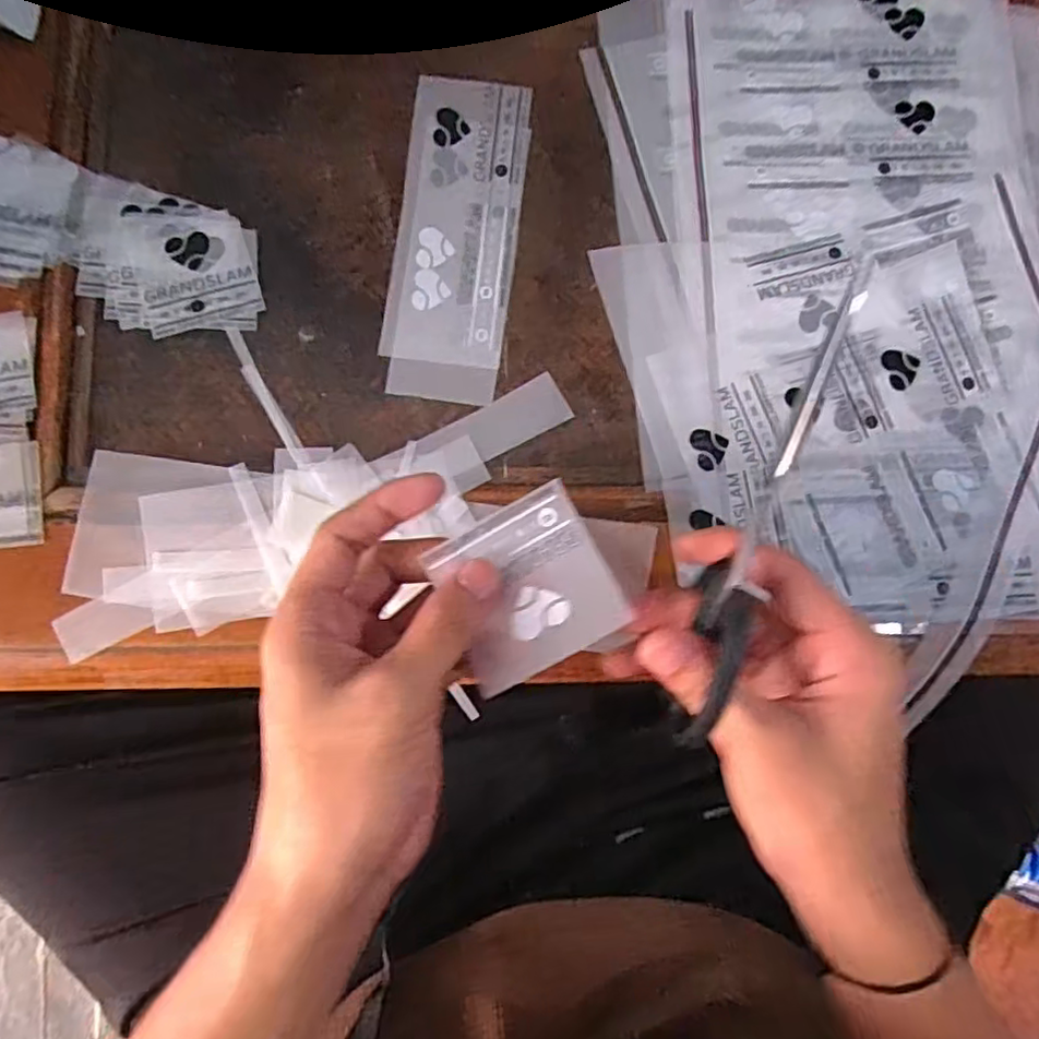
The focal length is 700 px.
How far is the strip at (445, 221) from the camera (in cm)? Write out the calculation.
Edges: (478, 81), (433, 400)
Actual size ≈ 17.5 cm
Apparent size = √((478 - 433)² + (400 - 81)²) = 322 px
Distance = focal length × actual size / apparent size = 700 × 17.5 / 322 = 38.0 cm
